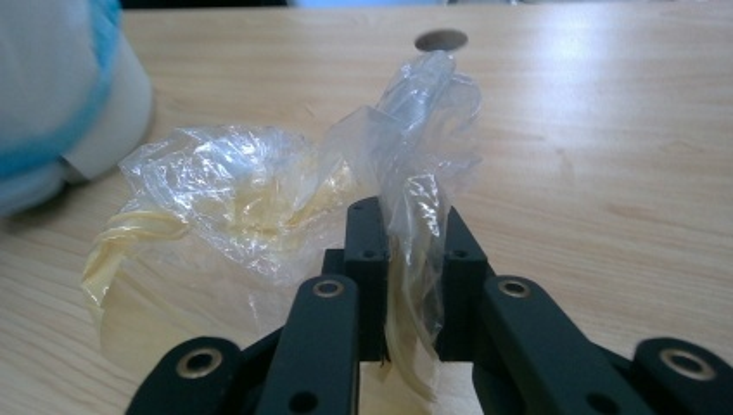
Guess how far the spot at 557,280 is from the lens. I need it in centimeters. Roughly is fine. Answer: Roughly 18 cm
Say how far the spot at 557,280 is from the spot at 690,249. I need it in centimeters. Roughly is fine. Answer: Roughly 7 cm
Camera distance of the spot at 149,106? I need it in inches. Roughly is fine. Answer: Roughly 13 in
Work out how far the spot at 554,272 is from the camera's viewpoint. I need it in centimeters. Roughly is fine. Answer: Roughly 18 cm
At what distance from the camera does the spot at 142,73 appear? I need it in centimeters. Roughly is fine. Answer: Roughly 35 cm
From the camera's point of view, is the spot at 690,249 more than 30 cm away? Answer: No
